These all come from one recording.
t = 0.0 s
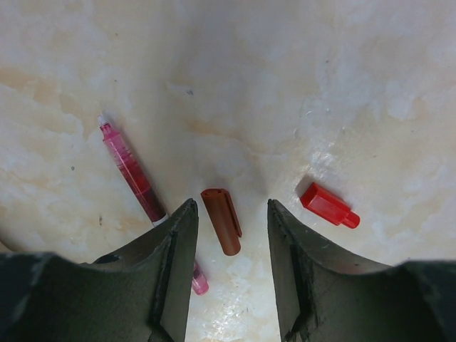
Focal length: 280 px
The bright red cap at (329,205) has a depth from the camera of 14.9 cm.
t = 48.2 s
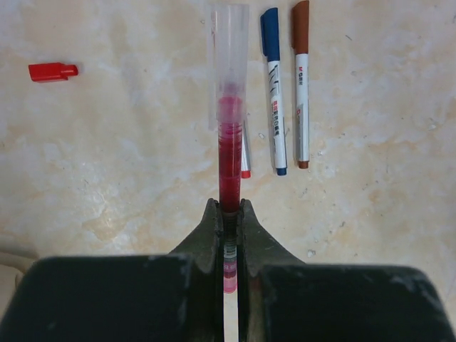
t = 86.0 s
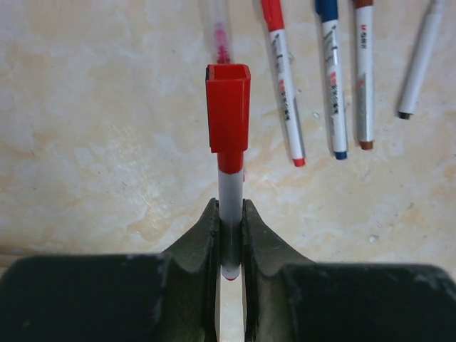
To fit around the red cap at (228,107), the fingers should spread 1.1 cm.
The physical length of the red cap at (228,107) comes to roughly 3.2 cm.
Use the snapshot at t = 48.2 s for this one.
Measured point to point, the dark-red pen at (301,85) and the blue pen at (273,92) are 2.4 cm apart.
